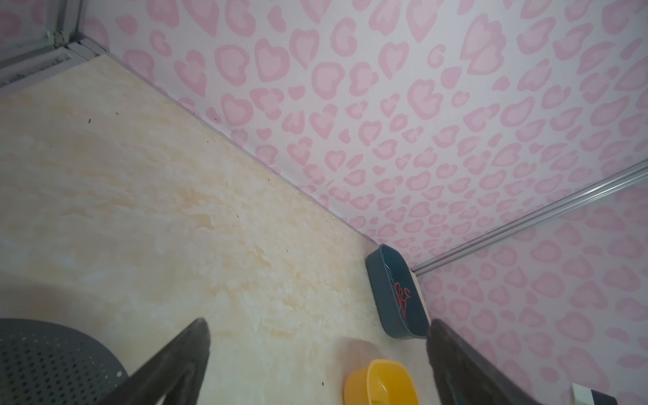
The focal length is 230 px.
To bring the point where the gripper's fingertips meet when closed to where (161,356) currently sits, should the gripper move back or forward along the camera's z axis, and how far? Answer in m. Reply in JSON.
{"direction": "back", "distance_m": 0.022}

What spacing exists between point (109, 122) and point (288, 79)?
32.2cm

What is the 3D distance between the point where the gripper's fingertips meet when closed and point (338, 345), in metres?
0.426

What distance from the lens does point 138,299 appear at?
10.71 inches

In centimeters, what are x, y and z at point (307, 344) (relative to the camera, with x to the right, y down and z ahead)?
(-1.4, 23.8, 40.6)

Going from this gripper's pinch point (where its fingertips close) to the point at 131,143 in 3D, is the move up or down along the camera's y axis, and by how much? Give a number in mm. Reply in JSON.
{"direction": "up", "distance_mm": 138}

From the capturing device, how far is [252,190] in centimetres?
50.7

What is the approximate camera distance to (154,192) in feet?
1.147

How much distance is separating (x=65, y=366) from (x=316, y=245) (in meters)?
0.440

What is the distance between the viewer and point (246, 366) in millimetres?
318

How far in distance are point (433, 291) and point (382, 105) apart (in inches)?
29.40

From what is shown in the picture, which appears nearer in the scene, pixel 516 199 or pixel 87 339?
pixel 87 339

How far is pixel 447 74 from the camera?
0.492 metres

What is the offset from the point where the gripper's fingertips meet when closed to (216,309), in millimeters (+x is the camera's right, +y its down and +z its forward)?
(-142, 93, 234)

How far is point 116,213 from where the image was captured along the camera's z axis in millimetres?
301

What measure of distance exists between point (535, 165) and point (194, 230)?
886 millimetres

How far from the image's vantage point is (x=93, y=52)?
0.412m

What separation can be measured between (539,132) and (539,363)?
59.5cm

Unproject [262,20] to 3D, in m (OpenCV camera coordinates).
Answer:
(-0.098, -0.313, 0.418)

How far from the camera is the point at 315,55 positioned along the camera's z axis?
1.499ft

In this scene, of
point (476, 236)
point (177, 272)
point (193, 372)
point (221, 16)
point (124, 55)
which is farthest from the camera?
point (476, 236)

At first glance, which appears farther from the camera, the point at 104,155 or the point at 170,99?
the point at 170,99

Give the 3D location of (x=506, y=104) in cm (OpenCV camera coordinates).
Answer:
(45.5, -21.8, 53.9)

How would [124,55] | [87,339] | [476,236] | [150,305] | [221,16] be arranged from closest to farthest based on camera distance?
[87,339] → [150,305] → [221,16] → [124,55] → [476,236]

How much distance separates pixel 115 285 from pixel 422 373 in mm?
721

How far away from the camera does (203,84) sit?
1.586ft

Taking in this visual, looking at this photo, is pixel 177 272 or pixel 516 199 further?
pixel 516 199
